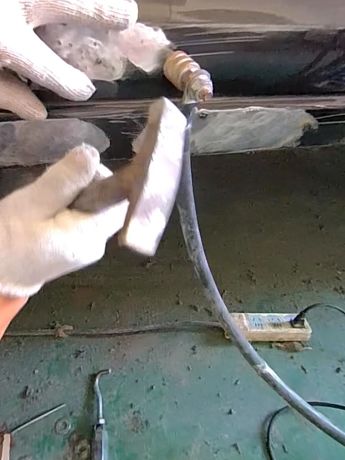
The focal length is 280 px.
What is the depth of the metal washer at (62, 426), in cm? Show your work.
Edges: (62, 418), (62, 435)
True size ~ 2.8 cm
Apparent size = 435 - 418 = 17 px
Distance from the camera = focal length * true size / apparent size = 280 * 2.8 / 17 = 46.1 cm
